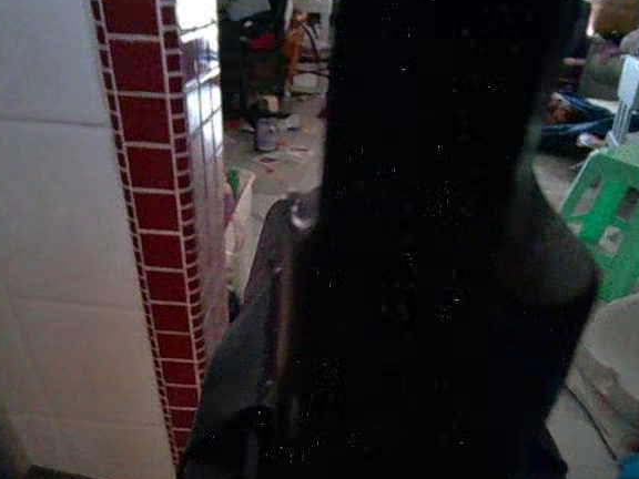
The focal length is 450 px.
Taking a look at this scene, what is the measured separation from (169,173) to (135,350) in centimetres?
27.9

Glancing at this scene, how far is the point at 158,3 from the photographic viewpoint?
385 millimetres

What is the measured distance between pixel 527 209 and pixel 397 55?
2.5cm

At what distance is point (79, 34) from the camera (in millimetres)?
403

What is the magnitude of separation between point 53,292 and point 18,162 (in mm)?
177

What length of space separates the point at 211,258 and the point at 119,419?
1.039 ft

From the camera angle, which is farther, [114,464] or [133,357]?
[114,464]

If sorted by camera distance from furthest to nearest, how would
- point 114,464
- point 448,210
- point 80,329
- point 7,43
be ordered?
point 114,464, point 80,329, point 7,43, point 448,210

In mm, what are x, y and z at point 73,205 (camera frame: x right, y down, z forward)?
(-274, -38, 498)

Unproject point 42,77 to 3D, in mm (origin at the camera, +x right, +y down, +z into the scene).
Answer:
(-266, -156, 427)

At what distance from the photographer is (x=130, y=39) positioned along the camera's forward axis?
1.308 feet

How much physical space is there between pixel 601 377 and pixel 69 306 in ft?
3.869

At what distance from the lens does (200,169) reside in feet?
1.697

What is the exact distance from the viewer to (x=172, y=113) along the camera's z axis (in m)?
0.435

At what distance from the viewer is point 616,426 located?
105.9cm

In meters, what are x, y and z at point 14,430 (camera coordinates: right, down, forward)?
(-0.501, 0.315, 0.740)

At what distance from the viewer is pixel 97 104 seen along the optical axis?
0.434 m

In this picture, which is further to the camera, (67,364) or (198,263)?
(67,364)

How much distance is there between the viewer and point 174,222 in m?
0.494

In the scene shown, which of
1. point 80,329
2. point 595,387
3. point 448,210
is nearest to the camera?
point 448,210

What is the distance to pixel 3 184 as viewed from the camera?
0.494 metres

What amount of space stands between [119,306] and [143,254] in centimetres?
9.8

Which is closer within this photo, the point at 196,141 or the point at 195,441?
the point at 195,441
